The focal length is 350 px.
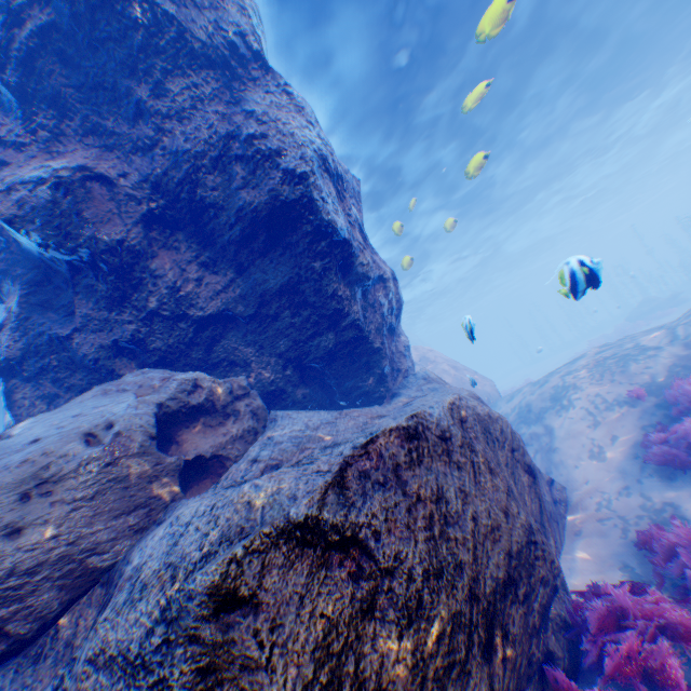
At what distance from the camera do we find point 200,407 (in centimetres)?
455

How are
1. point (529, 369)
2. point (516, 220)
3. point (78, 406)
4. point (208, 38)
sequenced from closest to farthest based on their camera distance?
point (78, 406)
point (208, 38)
point (516, 220)
point (529, 369)

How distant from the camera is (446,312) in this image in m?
55.9

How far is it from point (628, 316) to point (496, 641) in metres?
35.0

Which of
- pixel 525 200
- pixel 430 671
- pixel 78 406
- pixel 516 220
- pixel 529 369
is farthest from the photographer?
pixel 529 369

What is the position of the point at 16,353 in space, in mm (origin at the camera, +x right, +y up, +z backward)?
(-4750, -117, -4992)

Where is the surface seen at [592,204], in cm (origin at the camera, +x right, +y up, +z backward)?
(2774, 1584, -3884)

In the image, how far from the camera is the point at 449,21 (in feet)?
34.6

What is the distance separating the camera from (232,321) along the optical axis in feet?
18.9

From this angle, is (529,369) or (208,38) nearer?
(208,38)

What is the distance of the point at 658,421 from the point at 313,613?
781 cm

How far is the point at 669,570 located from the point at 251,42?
9.30 m

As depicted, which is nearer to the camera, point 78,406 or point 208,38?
point 78,406

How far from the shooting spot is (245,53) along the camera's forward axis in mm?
5254

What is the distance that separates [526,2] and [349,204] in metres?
11.5

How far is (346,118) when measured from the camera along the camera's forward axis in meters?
11.9

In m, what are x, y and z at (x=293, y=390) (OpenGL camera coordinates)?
(-0.97, -0.83, -6.37)

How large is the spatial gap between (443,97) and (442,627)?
637 inches

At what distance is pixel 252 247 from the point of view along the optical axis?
17.7 ft

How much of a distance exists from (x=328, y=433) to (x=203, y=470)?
1.67m

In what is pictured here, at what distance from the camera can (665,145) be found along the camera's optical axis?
32219 mm

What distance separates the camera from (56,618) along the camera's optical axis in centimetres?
266
